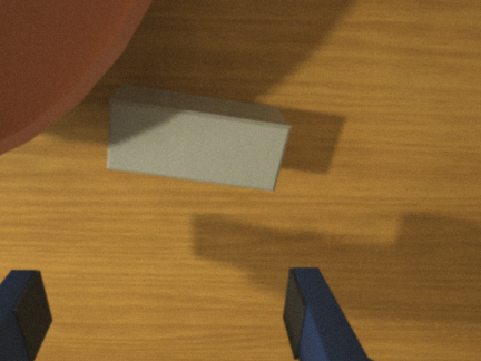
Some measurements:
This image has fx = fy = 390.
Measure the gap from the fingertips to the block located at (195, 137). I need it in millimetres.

around 52 millimeters

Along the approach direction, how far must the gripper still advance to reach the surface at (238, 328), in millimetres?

around 61 millimeters

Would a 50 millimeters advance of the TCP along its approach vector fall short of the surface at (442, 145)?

yes

